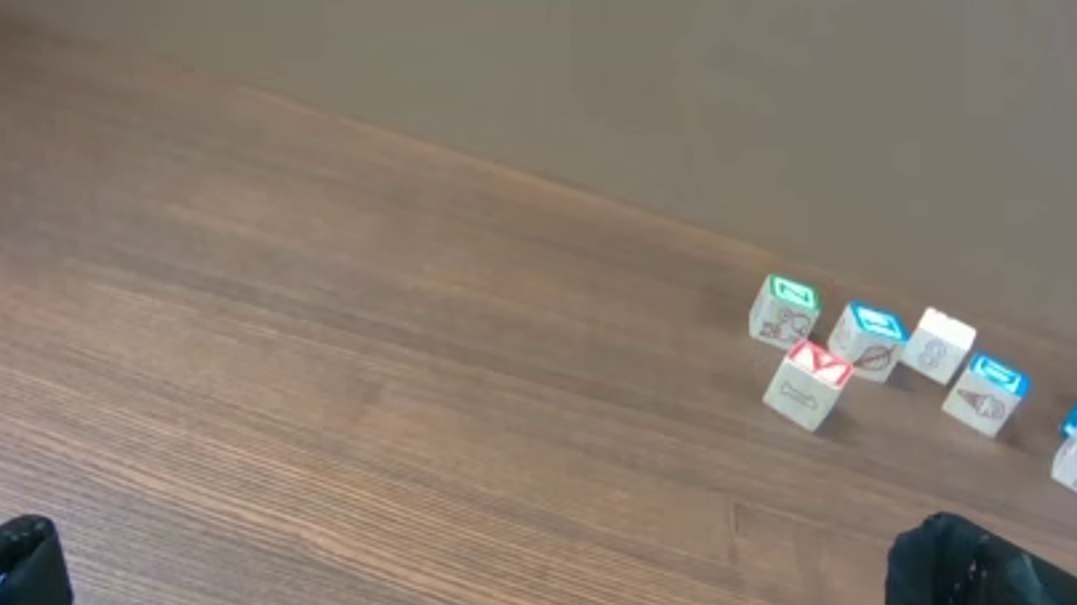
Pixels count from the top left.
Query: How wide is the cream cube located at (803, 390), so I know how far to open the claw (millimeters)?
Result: 32 millimetres
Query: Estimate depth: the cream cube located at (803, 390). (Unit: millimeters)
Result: 436 millimetres
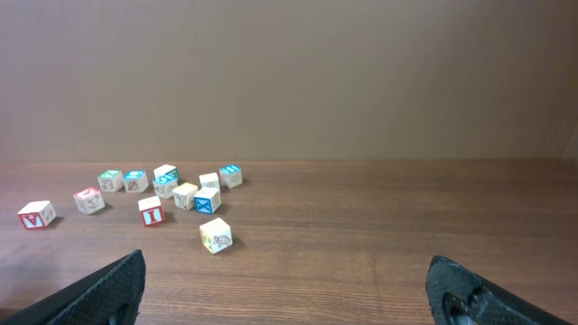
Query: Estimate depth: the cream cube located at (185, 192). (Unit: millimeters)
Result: 468 millimetres
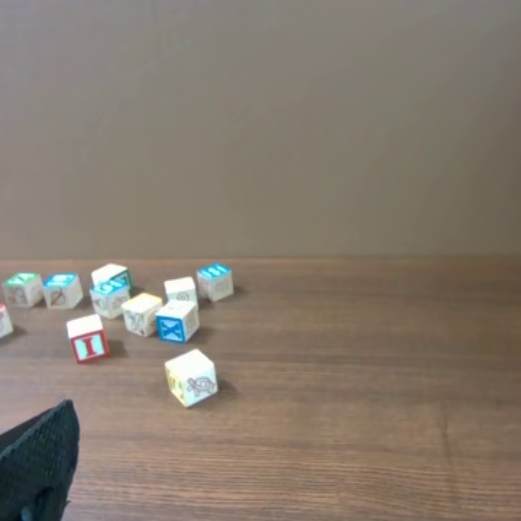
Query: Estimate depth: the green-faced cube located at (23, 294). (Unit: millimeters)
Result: 533 millimetres
